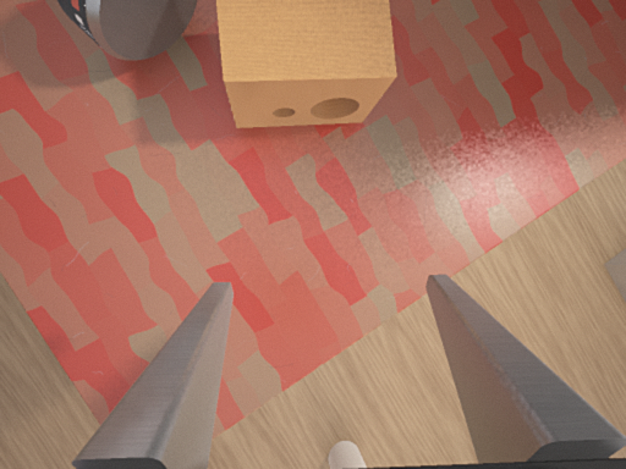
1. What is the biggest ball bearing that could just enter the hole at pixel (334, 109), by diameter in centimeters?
3.6
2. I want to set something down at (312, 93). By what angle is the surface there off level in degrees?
90
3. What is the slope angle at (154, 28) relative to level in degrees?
90
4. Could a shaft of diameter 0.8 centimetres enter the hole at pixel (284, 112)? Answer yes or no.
yes
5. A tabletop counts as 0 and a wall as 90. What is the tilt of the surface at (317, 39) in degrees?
0
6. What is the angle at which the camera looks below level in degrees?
82
